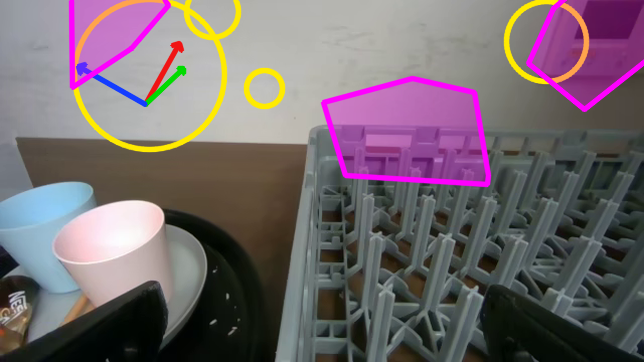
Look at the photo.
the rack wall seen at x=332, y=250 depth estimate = 14 inches.
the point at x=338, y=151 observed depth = 17 inches.
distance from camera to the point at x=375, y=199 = 17 inches.
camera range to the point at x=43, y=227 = 10 inches.
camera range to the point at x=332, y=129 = 17 inches.
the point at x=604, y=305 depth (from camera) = 11 inches.
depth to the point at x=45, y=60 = 23 inches.
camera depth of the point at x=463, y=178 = 14 inches.
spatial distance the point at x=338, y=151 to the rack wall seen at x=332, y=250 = 6 inches.
